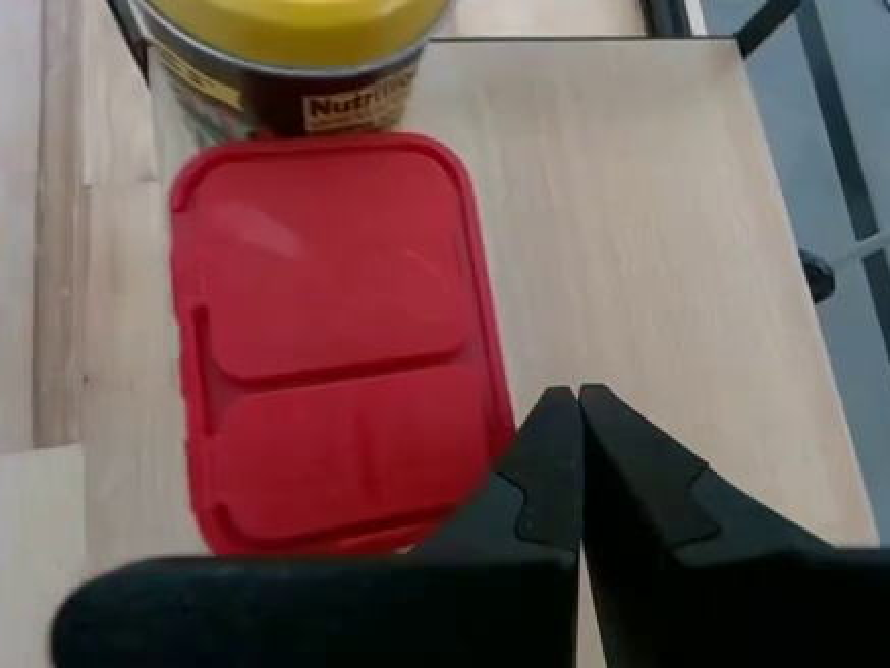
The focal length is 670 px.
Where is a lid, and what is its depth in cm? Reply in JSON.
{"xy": [347, 390], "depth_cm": 9.9}
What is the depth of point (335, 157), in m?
0.107
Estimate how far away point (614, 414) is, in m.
0.093
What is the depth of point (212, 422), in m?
0.094
